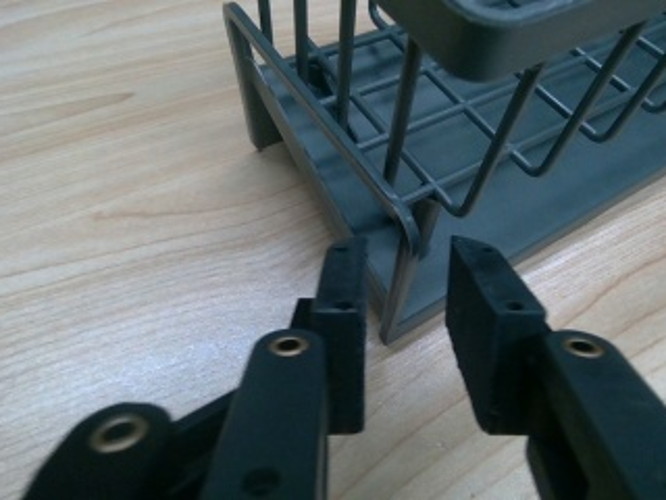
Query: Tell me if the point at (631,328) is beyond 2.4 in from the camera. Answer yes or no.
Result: yes
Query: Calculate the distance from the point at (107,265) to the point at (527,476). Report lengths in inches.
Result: 5.6 in
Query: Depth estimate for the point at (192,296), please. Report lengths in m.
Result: 0.146 m
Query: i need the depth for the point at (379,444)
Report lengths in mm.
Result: 126 mm
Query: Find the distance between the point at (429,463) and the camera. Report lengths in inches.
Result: 4.9 in
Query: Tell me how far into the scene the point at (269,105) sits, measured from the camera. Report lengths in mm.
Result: 141 mm
